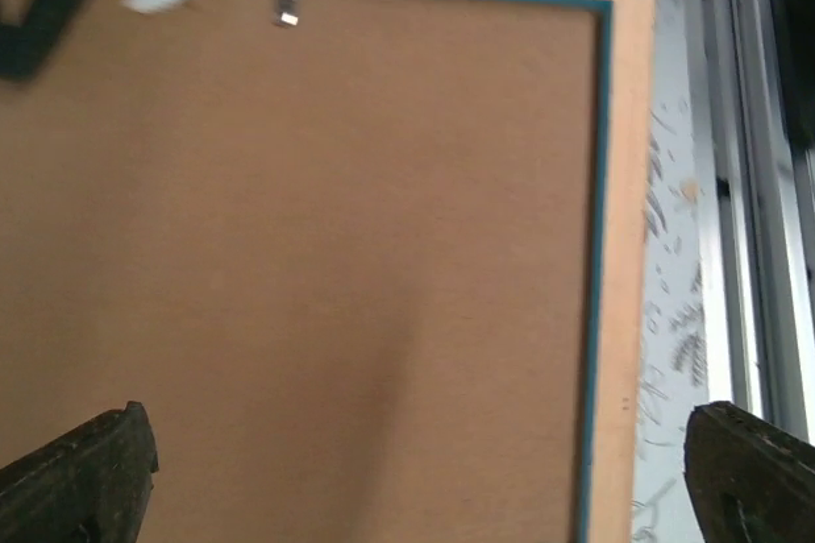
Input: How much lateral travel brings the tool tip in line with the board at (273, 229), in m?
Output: Left: 0.046 metres.
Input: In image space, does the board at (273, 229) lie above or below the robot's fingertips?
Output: Above.
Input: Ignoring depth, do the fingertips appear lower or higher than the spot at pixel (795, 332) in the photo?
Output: Lower.
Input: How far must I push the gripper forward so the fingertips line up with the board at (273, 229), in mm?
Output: 96 millimetres.
